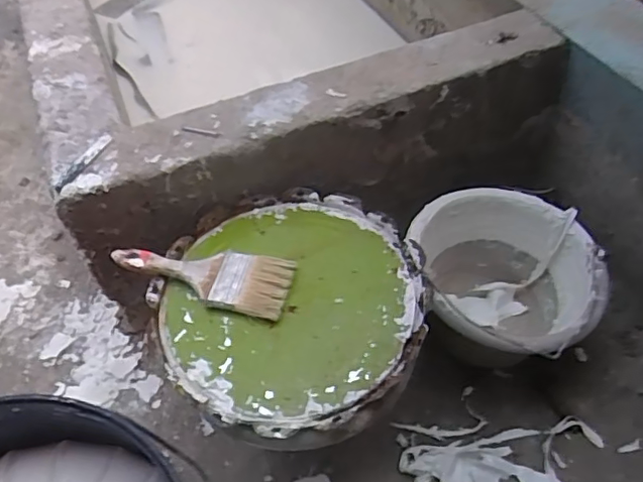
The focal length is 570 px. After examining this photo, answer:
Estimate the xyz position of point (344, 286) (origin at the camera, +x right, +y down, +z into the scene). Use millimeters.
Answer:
(26, 52, 644)

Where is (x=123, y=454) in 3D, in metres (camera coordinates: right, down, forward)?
(-0.155, 0.167, 0.448)

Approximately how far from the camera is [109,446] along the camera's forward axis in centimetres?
45.3

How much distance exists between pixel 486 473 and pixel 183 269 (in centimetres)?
44.2

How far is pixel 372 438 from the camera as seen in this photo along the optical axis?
0.75m

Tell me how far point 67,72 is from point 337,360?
0.57 metres

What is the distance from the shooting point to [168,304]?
649mm

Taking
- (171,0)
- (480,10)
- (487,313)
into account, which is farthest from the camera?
(171,0)

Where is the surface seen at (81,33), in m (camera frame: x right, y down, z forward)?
(-0.367, -0.317, 0.875)

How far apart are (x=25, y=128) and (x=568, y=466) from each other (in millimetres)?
1192

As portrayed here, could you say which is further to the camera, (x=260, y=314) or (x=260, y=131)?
(x=260, y=131)

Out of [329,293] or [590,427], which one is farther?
[590,427]

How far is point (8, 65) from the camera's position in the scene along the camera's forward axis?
54.07 inches

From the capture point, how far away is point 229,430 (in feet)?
1.85

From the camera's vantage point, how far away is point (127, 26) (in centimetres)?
131.9

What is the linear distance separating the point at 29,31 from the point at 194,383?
2.081ft

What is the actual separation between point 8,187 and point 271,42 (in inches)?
29.30

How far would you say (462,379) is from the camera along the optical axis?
785 mm

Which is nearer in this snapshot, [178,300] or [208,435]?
[178,300]

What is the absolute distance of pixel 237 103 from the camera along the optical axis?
2.391 feet

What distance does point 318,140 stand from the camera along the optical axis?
0.72m

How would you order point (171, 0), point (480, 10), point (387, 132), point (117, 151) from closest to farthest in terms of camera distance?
point (117, 151)
point (387, 132)
point (480, 10)
point (171, 0)

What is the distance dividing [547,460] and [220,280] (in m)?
0.47
